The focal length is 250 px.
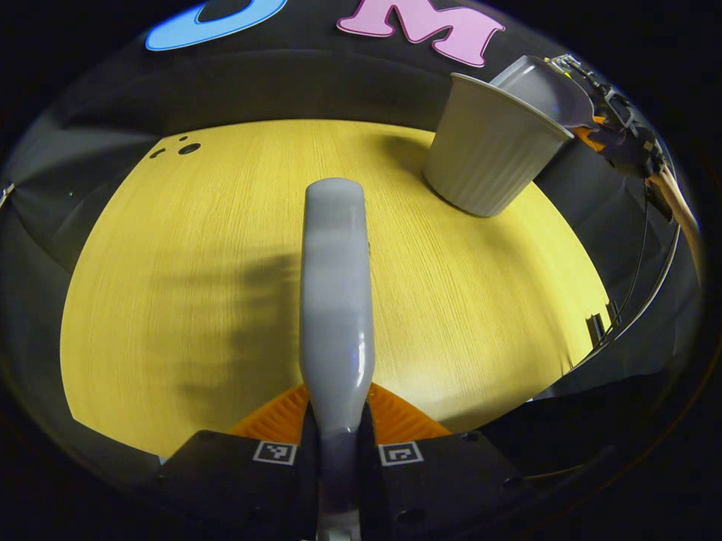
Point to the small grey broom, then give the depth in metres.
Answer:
[338, 285], 0.112 metres

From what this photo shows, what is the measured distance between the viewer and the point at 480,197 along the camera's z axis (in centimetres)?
35.1

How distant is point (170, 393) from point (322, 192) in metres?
0.272

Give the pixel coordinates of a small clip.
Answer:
(596, 327)

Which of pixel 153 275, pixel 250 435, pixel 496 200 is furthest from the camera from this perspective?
pixel 496 200

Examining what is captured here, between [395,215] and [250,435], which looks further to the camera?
[395,215]

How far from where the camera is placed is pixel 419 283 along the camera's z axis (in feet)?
0.978

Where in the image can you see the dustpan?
(545, 90)

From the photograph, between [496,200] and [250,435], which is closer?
[250,435]

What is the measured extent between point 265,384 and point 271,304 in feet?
0.321

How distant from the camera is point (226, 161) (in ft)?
1.184

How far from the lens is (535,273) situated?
1.186 feet

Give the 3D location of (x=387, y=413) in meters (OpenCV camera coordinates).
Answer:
(0.015, 0.080, 0.099)

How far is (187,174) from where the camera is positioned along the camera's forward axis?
0.330 metres

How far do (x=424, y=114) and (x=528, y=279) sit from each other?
52.8 cm

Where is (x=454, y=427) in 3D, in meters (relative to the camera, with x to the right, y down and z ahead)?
(0.114, 0.203, 0.205)

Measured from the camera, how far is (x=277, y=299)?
0.822ft

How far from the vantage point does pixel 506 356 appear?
0.874ft

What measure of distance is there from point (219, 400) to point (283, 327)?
0.379ft

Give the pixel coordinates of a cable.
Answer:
[658, 286]

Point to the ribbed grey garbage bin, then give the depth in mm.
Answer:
(489,149), 266 mm

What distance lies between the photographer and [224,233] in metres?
0.280

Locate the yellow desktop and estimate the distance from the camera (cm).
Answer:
(175, 300), 22.0 cm
